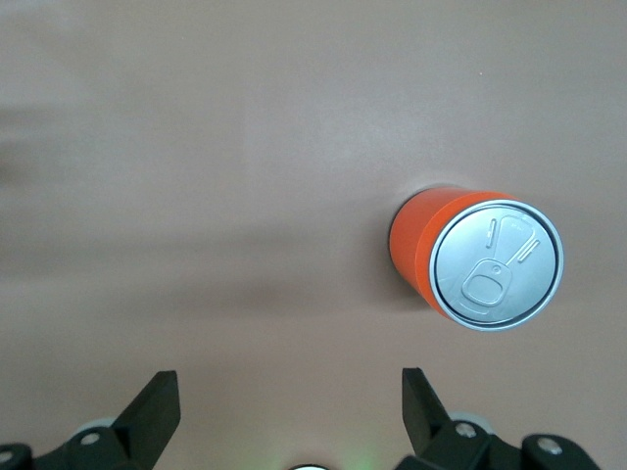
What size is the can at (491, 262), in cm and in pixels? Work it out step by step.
Real size ≈ 24.2 cm
Edges: (397, 215), (554, 294)
Size in the image = sqrt((554 - 397)^2 + (294 - 215)^2) = 176 px
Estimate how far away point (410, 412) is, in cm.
15.6
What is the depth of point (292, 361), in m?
0.695
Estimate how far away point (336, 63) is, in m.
0.608
